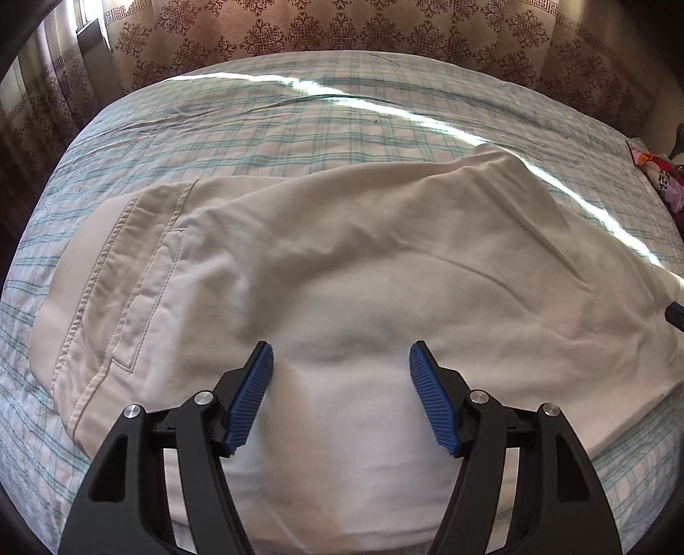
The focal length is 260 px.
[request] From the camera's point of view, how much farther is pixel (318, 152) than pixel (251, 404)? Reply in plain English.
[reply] In this image, pixel (318, 152) is behind pixel (251, 404) by roughly 127 mm.
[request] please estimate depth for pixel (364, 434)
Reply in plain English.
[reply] The scene depth at pixel (364, 434) is 103 mm.
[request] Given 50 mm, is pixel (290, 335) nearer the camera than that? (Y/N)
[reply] N
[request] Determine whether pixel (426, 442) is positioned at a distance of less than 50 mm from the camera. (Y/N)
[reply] N
